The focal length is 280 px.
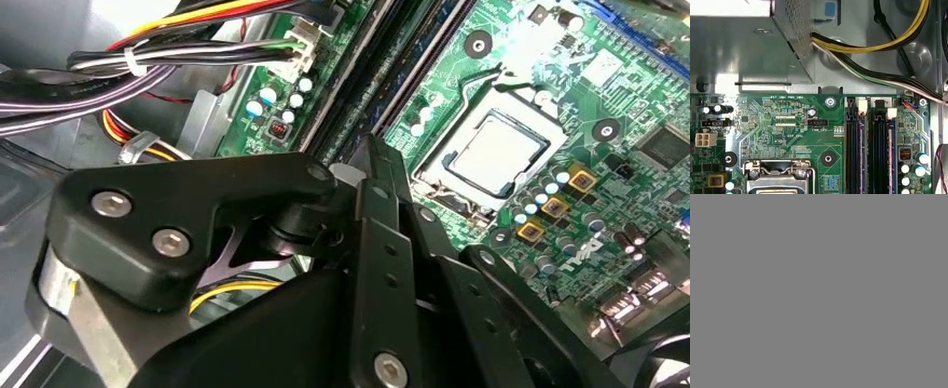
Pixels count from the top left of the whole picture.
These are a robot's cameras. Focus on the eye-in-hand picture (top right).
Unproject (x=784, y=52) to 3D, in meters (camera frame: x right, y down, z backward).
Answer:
(-0.014, -0.019, -0.121)

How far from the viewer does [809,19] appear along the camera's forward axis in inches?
7.46

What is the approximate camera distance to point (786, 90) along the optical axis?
0.226 metres

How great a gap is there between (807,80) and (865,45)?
0.060 m

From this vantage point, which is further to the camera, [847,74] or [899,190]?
[847,74]

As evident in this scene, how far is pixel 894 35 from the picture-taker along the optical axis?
0.227 m

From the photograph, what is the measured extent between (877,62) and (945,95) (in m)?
0.061

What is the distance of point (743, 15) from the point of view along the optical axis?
8.0cm

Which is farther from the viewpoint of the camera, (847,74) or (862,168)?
(847,74)

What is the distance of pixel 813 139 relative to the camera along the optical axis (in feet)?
0.711

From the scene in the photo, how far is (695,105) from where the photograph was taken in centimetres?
22.3

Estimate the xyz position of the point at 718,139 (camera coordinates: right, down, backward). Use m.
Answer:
(-0.075, 0.032, -0.221)

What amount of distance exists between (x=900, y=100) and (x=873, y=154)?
46mm

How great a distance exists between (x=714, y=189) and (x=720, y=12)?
172 millimetres

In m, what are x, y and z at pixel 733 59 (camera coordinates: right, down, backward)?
(-0.040, -0.018, -0.140)

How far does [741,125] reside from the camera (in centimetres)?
22.1

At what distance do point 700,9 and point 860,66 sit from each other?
0.146m

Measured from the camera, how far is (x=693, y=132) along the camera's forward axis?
22.2cm

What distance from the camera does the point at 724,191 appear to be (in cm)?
21.5

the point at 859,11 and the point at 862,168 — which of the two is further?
the point at 859,11
